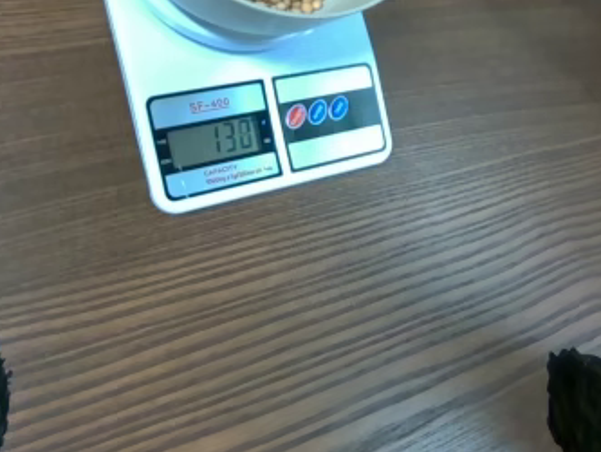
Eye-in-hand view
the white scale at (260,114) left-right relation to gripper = left
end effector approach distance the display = 0.220 m
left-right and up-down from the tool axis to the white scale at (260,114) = left: 0.018 m, then down: 0.044 m
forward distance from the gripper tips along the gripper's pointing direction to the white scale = 0.237 m
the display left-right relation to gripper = left
